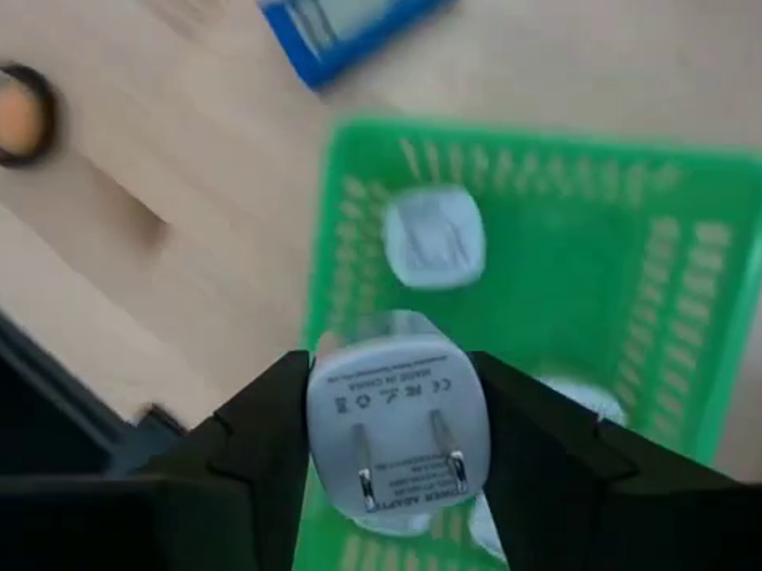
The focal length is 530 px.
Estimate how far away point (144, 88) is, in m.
0.221
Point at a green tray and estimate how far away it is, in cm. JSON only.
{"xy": [656, 248], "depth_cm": 17.9}
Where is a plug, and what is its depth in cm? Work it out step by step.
Location: (393, 413)
Edges: (386, 335), (409, 513)
Span in pixels = √((409 − 386)² + (513 − 335)²) = 179 px
Physical span ≈ 2.8 cm
Depth = focal length × physical span / span in pixels = 530 × 2.8 / 179 = 8.3 cm
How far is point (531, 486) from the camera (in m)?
0.075
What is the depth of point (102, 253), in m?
0.238
